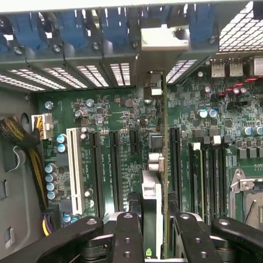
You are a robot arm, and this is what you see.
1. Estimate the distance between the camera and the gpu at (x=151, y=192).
5.2 inches.
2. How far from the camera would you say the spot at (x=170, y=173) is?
8.9 inches.
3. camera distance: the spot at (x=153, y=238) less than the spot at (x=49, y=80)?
Yes.
